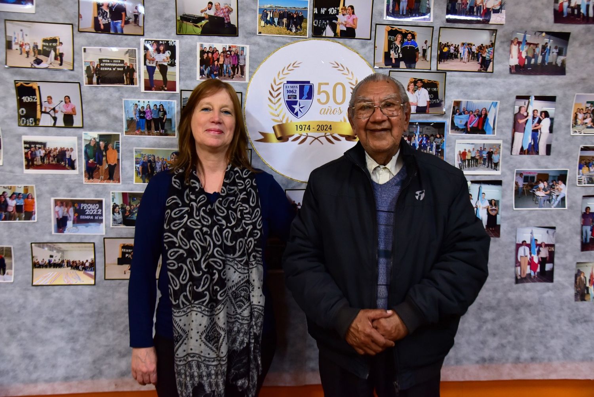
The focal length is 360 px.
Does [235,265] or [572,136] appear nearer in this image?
[235,265]

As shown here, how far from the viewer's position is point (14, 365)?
162 cm

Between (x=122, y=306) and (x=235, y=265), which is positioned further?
(x=122, y=306)

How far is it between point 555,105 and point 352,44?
1.04 m

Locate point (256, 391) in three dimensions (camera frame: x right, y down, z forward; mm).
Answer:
(-150, 705, 1311)

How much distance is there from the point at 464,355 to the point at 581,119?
4.22ft

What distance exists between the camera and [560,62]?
172cm

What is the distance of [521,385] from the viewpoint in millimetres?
1809

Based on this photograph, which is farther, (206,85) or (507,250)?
(507,250)

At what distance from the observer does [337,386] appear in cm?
121

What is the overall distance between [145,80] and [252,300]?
1.05m

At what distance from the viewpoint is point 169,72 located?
156cm

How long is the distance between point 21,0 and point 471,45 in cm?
198

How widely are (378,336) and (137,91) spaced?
1.38 meters

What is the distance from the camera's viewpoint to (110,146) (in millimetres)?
1589

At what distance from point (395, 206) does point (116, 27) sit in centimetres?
139

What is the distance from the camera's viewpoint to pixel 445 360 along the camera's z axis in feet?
5.76

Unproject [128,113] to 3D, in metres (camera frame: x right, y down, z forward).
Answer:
(-0.74, -0.37, 1.58)

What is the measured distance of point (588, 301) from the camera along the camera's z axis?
1.82m

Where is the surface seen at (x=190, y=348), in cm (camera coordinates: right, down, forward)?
(-36, 50, 120)

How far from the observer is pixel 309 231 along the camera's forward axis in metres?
1.20
